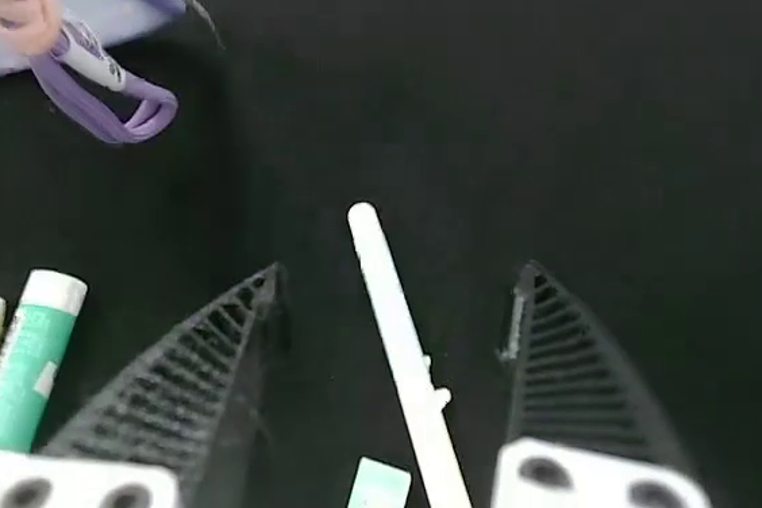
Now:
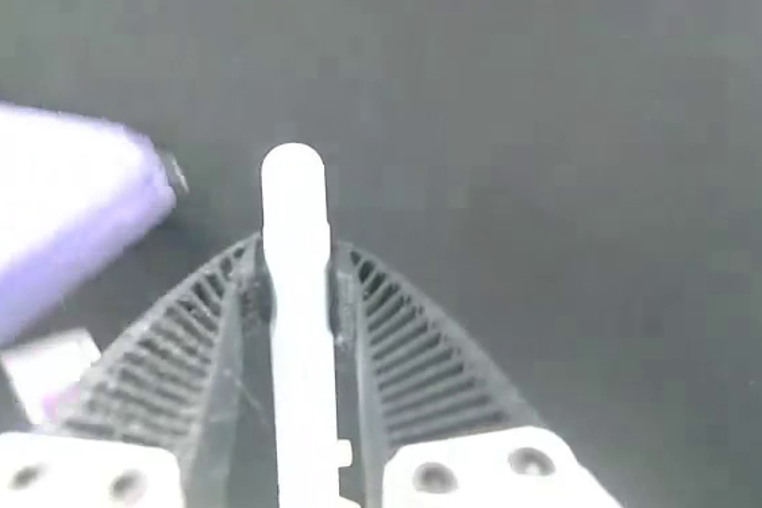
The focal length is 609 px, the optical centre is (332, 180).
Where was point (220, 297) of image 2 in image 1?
on the gripper
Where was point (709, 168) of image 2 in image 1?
out of view
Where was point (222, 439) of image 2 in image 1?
on the gripper
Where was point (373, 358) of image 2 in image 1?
on the gripper
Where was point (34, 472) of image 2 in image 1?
on the gripper
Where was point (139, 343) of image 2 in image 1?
on the gripper
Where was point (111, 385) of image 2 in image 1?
on the gripper
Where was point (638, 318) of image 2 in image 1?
out of view
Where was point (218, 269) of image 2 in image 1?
on the gripper
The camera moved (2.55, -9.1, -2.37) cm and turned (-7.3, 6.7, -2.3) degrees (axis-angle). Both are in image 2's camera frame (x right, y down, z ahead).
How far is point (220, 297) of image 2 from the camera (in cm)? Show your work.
Same point in image 1: it moves with the camera, so can't triangulate
Depth ≈ 11.4 cm
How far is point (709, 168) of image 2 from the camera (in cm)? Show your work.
Same point in image 1: out of view, so can't triangulate
Depth ≈ 29.9 cm
